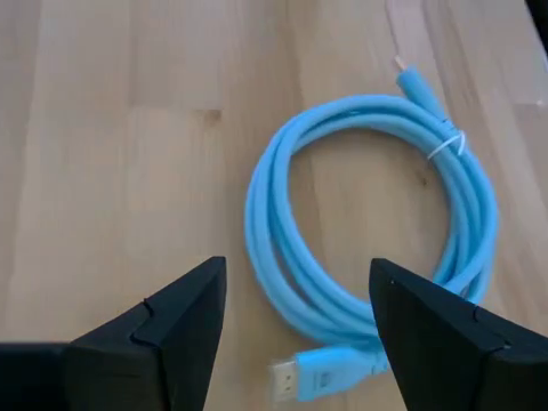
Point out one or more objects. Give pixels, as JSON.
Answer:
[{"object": "coiled light blue USB cable", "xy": [373, 217]}]

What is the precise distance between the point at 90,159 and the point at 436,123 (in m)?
0.180

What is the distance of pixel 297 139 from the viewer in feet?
0.588

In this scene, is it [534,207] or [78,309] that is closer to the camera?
[78,309]

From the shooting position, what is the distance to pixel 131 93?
0.640ft

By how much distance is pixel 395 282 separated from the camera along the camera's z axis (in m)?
0.089

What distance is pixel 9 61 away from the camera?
0.187 m

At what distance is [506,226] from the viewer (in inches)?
8.46

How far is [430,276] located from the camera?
194 mm

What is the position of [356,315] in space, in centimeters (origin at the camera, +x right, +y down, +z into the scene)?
(3.6, 4.9, 16.3)

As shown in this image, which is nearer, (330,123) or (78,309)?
(78,309)

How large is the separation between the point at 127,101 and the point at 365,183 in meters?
0.135

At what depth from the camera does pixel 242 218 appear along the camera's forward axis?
185 mm

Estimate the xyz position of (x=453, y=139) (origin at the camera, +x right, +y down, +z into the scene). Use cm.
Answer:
(9.6, -3.5, 19.9)

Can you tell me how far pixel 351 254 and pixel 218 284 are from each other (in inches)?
4.41

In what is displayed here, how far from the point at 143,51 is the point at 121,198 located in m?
0.087

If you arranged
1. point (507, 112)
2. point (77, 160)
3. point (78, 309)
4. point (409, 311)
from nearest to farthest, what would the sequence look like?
point (409, 311)
point (78, 309)
point (77, 160)
point (507, 112)

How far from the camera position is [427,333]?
75 millimetres
